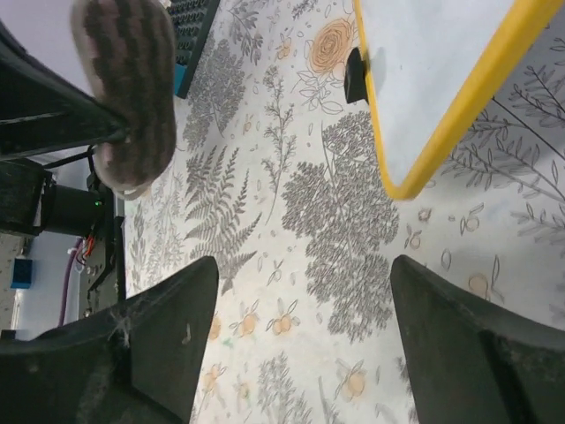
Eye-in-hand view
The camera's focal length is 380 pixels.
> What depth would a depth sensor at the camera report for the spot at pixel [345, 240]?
8.5in
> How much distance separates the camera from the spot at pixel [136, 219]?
17.9in
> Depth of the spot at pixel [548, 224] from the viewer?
5.5in
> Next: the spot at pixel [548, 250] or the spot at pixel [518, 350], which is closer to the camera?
the spot at pixel [518, 350]
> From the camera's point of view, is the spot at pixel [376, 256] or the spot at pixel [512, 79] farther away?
the spot at pixel [376, 256]
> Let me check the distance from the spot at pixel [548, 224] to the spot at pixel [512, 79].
2.7in
